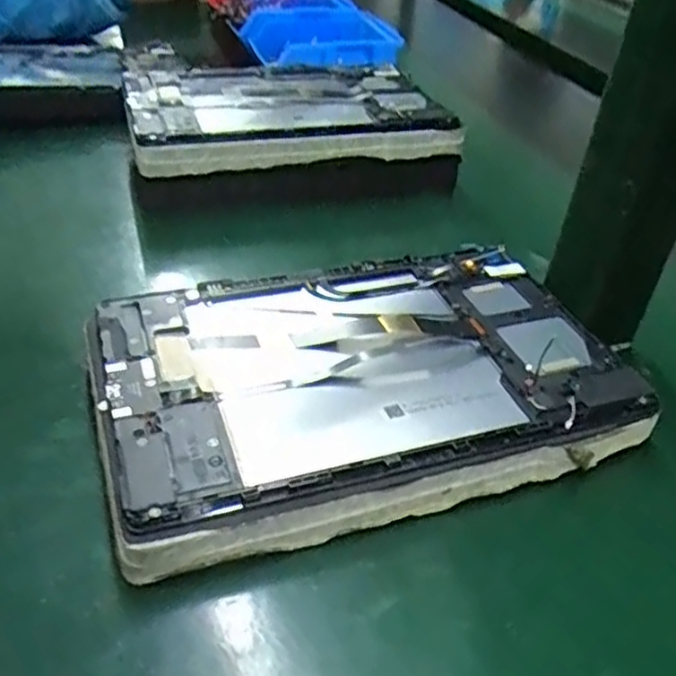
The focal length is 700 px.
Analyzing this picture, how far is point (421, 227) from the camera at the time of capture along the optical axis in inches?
22.87

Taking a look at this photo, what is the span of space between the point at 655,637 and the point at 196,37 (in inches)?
35.59

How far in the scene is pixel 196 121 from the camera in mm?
524

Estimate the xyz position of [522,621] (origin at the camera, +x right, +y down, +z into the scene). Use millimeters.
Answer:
(69, 107, 263)

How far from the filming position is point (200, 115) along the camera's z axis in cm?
53.7

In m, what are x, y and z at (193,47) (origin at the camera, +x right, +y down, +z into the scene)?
(-0.194, -0.389, 0.938)

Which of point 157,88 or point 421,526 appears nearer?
point 421,526

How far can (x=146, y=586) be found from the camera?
26.3 cm

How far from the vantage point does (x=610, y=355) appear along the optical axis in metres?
0.350

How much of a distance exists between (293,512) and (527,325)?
0.169 meters

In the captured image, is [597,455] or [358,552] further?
[597,455]

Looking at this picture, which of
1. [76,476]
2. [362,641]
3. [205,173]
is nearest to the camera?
[362,641]

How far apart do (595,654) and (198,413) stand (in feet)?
0.592

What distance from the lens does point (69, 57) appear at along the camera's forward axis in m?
0.691

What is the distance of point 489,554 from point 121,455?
0.154m

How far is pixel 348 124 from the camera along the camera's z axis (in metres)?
0.523

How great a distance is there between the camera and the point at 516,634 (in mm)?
259

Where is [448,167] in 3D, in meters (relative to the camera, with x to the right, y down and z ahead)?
(0.088, -0.136, 0.558)

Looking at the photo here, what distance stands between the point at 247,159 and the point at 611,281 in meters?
0.265

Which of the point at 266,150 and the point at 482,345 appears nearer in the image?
the point at 482,345

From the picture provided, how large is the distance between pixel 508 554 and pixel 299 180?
33.1 centimetres

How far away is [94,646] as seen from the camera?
0.246 meters

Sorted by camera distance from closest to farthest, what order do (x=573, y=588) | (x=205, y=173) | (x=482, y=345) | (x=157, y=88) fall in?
(x=573, y=588), (x=482, y=345), (x=205, y=173), (x=157, y=88)
